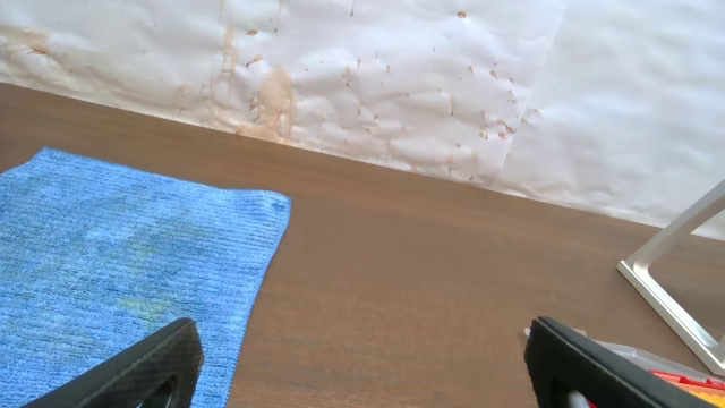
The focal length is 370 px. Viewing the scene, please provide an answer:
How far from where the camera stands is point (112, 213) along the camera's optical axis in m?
0.36

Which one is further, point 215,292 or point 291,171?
point 291,171

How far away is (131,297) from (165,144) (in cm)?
28.2

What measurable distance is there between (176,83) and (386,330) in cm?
48.3

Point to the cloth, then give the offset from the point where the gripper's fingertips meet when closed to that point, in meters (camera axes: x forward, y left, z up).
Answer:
[113, 261], offset (0.212, 0.204, -0.012)

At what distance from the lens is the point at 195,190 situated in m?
0.42

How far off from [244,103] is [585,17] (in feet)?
1.68

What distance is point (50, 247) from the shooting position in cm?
30.5

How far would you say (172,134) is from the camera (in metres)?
0.53

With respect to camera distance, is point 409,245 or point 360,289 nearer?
point 360,289

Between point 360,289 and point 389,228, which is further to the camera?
point 389,228

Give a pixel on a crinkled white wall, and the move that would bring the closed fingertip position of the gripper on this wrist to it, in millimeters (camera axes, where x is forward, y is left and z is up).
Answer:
(395, 78), offset (456, -63, 226)

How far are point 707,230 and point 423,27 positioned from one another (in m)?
0.65

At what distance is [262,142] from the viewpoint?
58.2 centimetres

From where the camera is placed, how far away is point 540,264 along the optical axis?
0.46 m

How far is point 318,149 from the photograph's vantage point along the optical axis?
0.60 m

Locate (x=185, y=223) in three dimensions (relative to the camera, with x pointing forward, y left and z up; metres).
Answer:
(0.369, 0.170, -0.019)

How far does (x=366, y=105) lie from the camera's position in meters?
0.57

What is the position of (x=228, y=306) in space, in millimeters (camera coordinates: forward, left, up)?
(297, 102, -82)
